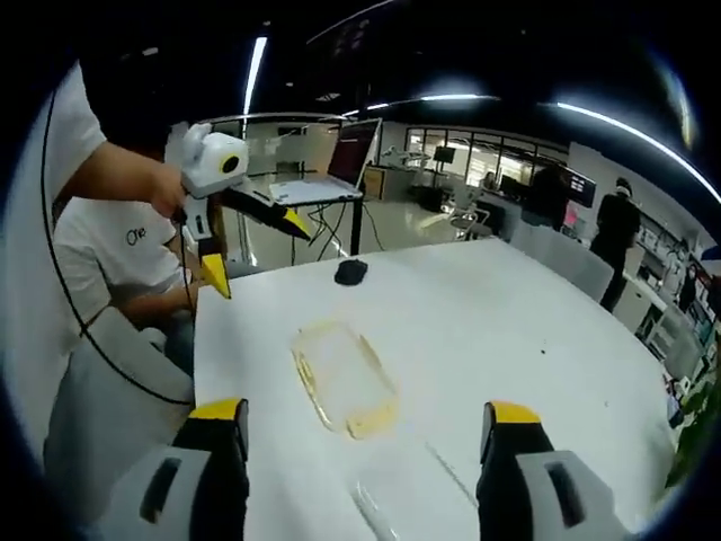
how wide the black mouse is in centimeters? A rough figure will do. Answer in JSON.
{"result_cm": 6}

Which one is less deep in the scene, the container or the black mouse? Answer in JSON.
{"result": "container"}

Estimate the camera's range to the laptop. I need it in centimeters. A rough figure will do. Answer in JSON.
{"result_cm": 76}

